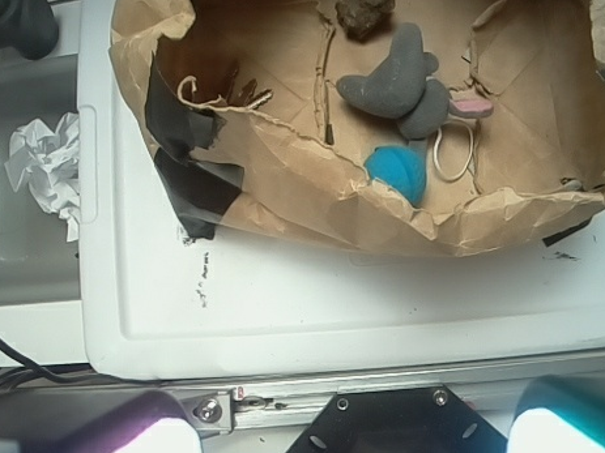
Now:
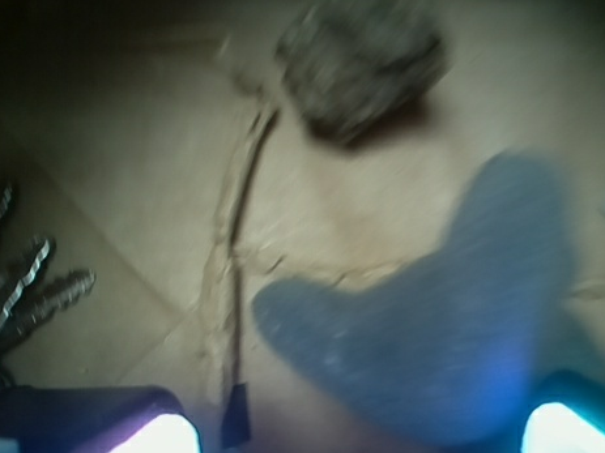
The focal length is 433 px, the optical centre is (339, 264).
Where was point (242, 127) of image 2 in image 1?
[323, 35]
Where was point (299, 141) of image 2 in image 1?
[343, 40]
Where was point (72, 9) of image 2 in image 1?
out of view
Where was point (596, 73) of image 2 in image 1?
[456, 5]
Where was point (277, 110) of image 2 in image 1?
[335, 28]
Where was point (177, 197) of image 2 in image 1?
[301, 62]
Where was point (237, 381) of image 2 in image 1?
[328, 123]
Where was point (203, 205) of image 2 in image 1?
[311, 64]
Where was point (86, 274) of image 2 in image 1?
[270, 91]
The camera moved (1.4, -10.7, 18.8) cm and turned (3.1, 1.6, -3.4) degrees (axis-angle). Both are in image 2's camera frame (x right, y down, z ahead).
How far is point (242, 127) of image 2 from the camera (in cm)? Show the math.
Same point in image 1: (323, 35)
Lens distortion: small
Corrected for the turn = (323, 35) rotated by (-3.1, -1.6, 3.4) degrees = (324, 63)
Parallax in x = 324 - 242 = 82 px
Pixels from centre = 324 - 339 = -15 px
Depth = (focal length * move right - pixels from centre * move ahead) / parallax = (433 * 1.4 - (-15) * 18.8) / 82 = (606.2 - (-282)) / 82 = 888.2 / 82 = 10.8 cm
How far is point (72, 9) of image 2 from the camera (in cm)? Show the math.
Same point in image 1: out of view, so can't triangulate
Depth: about 10.8 cm
